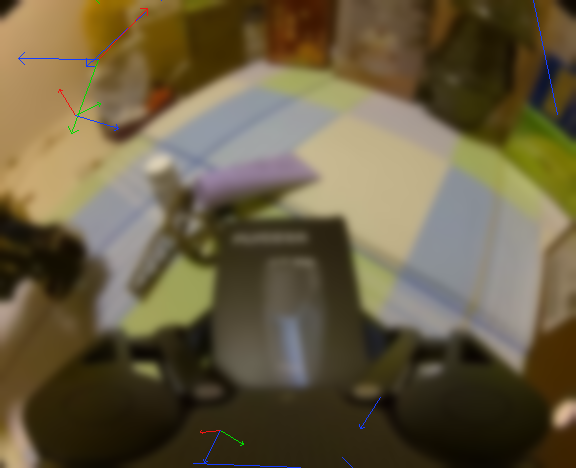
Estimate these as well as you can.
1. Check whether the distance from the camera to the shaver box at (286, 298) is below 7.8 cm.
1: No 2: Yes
1: No
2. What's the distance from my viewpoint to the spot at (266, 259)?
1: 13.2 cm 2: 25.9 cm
1: 13.2 cm
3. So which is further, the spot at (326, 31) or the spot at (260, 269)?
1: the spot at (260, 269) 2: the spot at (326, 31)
2: the spot at (326, 31)
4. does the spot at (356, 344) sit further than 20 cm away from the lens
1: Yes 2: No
2: No
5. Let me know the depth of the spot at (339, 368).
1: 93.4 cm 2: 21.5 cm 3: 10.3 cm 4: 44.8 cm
3: 10.3 cm
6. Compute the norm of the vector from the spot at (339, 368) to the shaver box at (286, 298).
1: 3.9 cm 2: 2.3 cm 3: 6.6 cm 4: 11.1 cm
1: 3.9 cm
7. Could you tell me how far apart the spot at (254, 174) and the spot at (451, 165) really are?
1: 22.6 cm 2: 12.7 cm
1: 22.6 cm
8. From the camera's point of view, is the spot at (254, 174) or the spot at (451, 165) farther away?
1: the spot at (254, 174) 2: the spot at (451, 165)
2: the spot at (451, 165)
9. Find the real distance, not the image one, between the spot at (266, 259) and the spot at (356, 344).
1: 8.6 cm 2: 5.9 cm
2: 5.9 cm
